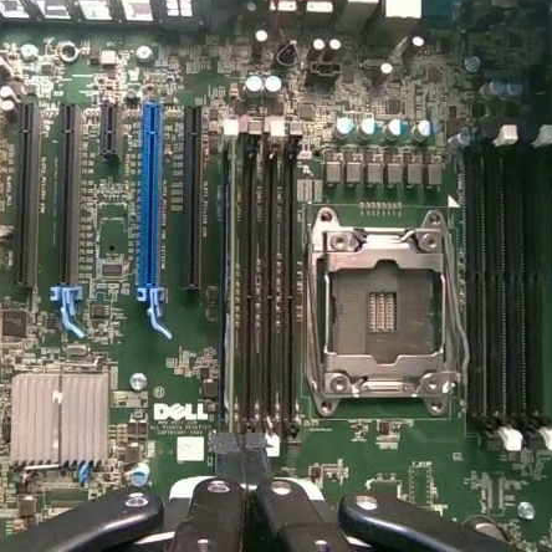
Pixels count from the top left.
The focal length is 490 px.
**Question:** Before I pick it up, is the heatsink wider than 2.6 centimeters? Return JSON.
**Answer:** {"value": true}

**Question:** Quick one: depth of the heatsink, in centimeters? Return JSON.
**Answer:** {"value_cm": 23.3}

